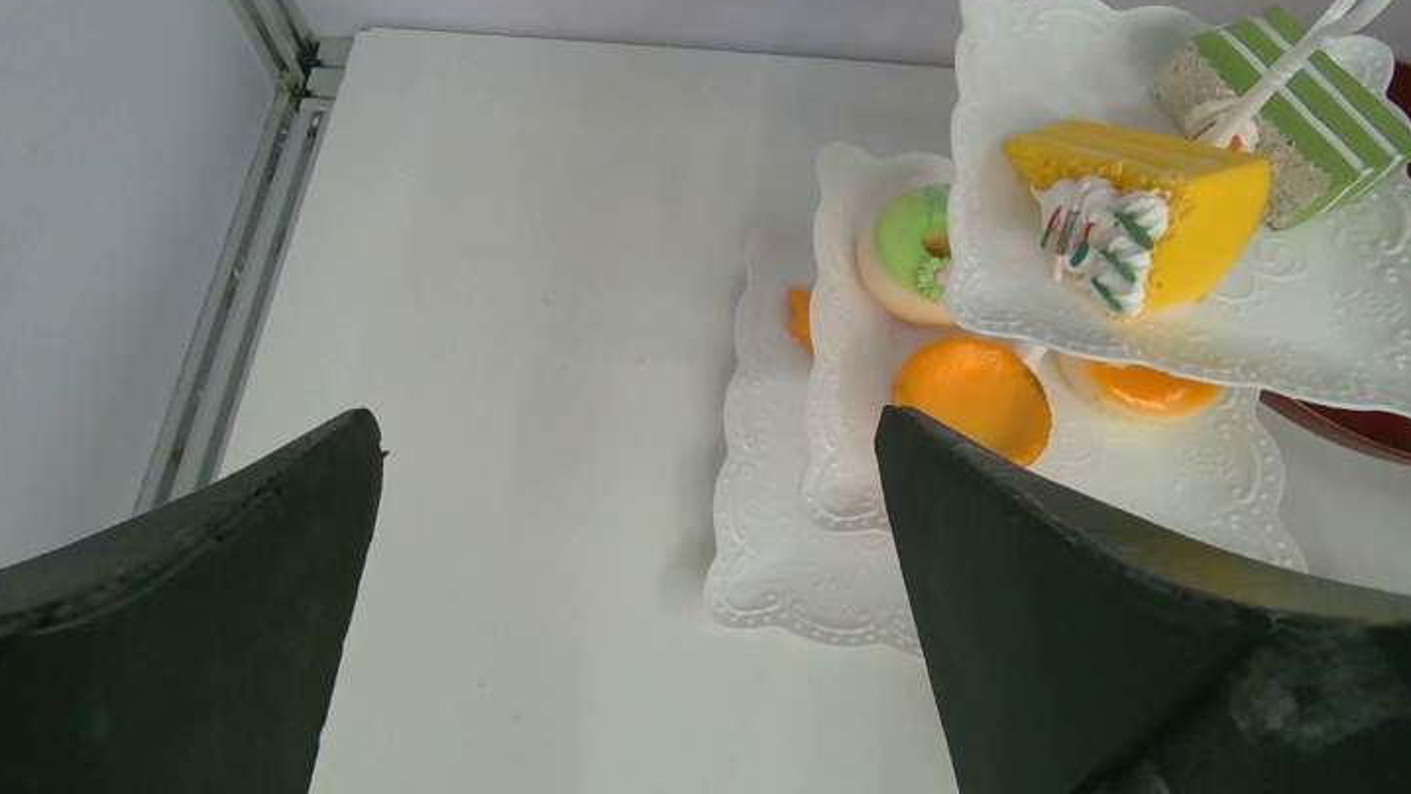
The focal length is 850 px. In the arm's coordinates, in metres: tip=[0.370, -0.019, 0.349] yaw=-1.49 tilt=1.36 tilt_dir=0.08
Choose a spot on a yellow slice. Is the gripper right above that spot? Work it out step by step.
Yellow slice: at (1209, 183)
Spot straight below the gripper: (642, 648)
Error right in the picture ≈ 0.150 m
Error up in the picture ≈ 0.079 m
Picture right, in the arm's axes = (cos(yaw), sin(yaw)) = (cos(-1.49), sin(-1.49)) = (0.081, -0.997)
Picture up, in the arm's axes = (-sin(yaw), cos(yaw)) = (0.997, 0.081)
Move = error right * picture right + error up * picture up = 0.150 * (0.081, -0.997) + 0.079 * (0.997, 0.081) = (0.091, -0.143) m
Goal = tip + move = (0.370, -0.019) + (0.091, -0.143) = (0.461, -0.162) m
Length of the move = sqrt(0.091^2 + (-0.143)^2) = 0.169 m
Lined up (within 0.02 m)? 0.169 >= 0.02, so no
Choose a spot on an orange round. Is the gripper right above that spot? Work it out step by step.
Orange round: at (967, 382)
Spot straight below the gripper: (642, 648)
Error right in the picture ≈ 0.135 m
Error up in the picture ≈ 0.084 m
Picture right, in the arm's axes = (cos(yaw), sin(yaw)) = (cos(-1.49), sin(-1.49)) = (0.081, -0.997)
Picture up, in the arm's axes = (-sin(yaw), cos(yaw)) = (0.997, 0.081)
Move = error right * picture right + error up * picture up = 0.135 * (0.081, -0.997) + 0.084 * (0.997, 0.081) = (0.095, -0.128) m
Goal = tip + move = (0.370, -0.019) + (0.095, -0.128) = (0.465, -0.147) m
Length of the move = sqrt(0.095^2 + (-0.128)^2) = 0.159 m
Lined up (within 0.02 m)? 0.159 >= 0.02, so no
